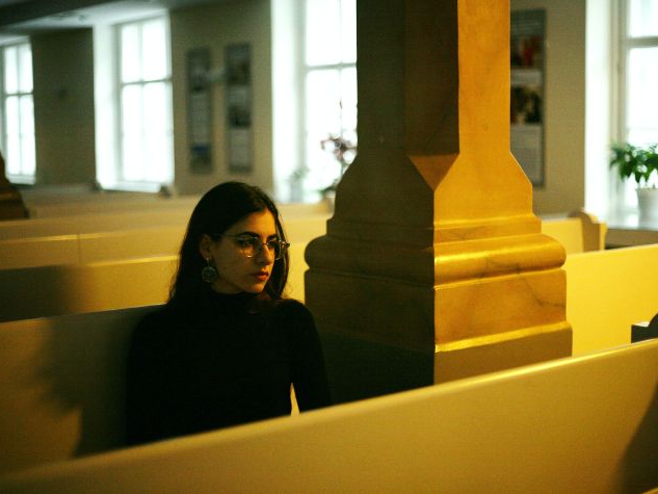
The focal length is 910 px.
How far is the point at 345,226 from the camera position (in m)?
2.19

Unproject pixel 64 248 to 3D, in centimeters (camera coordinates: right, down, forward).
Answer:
(-101, 0, 349)

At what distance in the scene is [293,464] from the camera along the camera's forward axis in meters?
1.14

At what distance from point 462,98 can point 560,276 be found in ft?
1.66

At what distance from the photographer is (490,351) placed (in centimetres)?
202

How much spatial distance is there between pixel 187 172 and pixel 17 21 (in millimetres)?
3423

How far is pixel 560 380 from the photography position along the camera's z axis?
1.46m

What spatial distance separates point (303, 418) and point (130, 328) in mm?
820

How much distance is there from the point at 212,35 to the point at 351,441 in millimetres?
8882

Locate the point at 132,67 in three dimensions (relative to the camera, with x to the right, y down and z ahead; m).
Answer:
(-2.47, -2.27, 11.53)

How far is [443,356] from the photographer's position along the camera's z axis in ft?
6.34

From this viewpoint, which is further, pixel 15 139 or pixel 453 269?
pixel 15 139

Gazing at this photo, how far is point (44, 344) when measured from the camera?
176cm

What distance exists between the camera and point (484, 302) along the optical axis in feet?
6.64

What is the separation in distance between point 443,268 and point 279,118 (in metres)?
7.24

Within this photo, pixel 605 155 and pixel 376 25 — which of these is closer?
pixel 376 25

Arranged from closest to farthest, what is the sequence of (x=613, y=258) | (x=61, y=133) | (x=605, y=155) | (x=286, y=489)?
(x=286, y=489)
(x=613, y=258)
(x=605, y=155)
(x=61, y=133)

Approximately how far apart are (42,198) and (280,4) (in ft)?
11.4

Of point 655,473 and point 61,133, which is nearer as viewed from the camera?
point 655,473

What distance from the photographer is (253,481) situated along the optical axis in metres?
1.10

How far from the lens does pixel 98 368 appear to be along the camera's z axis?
1827 millimetres

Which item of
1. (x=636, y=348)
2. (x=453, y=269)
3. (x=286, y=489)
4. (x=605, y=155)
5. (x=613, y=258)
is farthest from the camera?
(x=605, y=155)

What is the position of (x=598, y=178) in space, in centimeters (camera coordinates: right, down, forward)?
(192, -49, 649)
